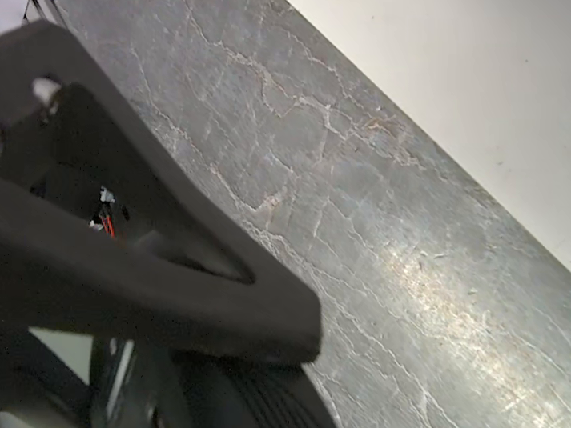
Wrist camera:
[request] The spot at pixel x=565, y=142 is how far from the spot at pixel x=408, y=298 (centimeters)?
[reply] 9.2 centimeters
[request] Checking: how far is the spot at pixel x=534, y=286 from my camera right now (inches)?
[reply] 8.5 inches
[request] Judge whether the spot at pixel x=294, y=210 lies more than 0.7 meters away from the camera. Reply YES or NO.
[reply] NO
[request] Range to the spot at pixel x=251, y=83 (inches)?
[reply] 13.3 inches
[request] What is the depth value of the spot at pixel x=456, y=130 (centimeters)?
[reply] 23.2 centimeters
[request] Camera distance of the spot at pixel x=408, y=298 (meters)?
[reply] 0.254 meters
